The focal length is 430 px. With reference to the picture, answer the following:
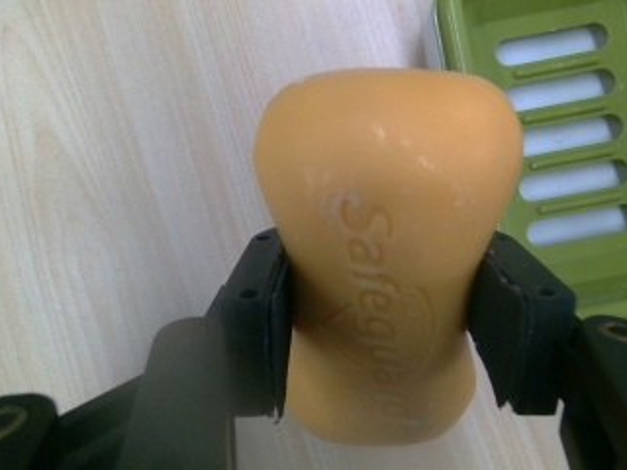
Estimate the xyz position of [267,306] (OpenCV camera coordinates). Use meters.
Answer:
(-0.007, 0.012, 0.070)

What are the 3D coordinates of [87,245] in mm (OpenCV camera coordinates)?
(-93, 4, 181)

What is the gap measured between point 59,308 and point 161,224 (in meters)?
0.056

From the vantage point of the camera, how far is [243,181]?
17.5 cm

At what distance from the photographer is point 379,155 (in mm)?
67

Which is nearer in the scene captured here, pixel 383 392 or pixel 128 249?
pixel 383 392

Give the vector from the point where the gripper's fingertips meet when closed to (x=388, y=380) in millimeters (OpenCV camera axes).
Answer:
(-1, 23, -26)

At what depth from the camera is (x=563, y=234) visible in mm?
157

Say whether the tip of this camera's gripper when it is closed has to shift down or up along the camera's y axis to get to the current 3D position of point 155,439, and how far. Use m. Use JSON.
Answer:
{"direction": "down", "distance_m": 0.017}

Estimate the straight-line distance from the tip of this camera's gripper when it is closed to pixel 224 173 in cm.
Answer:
8.8

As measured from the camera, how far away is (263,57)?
0.565 feet

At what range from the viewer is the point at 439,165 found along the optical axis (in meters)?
0.067

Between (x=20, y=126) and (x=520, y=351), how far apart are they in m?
0.200

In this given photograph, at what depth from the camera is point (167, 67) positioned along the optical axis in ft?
0.574

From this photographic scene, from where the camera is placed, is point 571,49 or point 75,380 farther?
point 75,380

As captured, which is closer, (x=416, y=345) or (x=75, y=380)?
(x=416, y=345)

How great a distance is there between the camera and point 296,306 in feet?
0.285

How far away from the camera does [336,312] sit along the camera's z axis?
8.1cm

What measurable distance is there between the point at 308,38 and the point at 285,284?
0.126 metres

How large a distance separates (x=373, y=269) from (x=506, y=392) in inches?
1.26

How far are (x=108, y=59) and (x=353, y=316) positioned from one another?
0.517 feet

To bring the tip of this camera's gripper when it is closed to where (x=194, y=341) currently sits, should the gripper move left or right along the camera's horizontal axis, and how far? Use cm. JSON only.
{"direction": "left", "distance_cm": 3.5}

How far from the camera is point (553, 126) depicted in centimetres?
15.6

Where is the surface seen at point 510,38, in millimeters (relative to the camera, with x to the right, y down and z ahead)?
(74, -74, 155)

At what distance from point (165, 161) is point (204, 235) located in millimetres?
34

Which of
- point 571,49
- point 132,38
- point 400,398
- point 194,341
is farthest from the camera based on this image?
point 132,38

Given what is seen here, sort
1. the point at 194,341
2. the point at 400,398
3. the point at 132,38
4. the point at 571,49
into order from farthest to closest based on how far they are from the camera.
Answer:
the point at 132,38 → the point at 571,49 → the point at 400,398 → the point at 194,341
